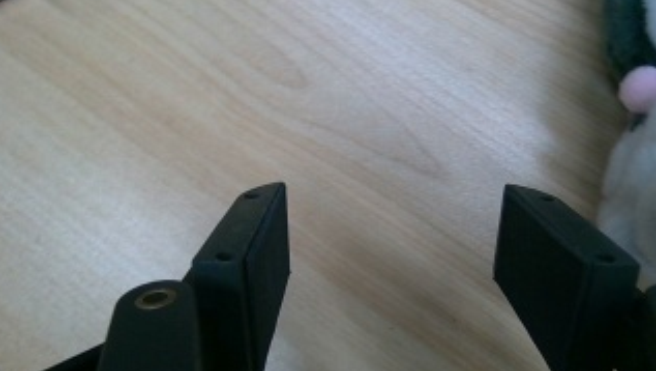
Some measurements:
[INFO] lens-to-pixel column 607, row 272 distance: 7 centimeters
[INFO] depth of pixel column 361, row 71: 14 centimeters
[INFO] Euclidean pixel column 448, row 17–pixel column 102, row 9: 11 centimeters
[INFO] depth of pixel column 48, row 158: 14 centimeters
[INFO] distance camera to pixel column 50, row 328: 13 centimeters
